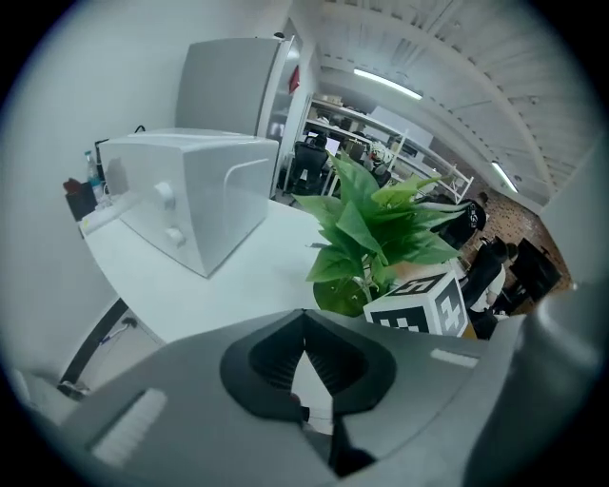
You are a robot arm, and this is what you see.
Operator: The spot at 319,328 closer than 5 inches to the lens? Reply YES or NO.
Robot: YES
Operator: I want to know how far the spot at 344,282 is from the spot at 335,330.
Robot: The spot at 335,330 lies at a distance from the spot at 344,282 of about 6.8 inches.
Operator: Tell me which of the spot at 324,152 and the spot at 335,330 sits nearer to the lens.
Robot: Of the spot at 324,152 and the spot at 335,330, the one in front from the camera's view is the spot at 335,330.
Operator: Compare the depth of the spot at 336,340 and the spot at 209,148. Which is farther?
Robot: Of the spot at 336,340 and the spot at 209,148, the one with the larger depth is the spot at 209,148.
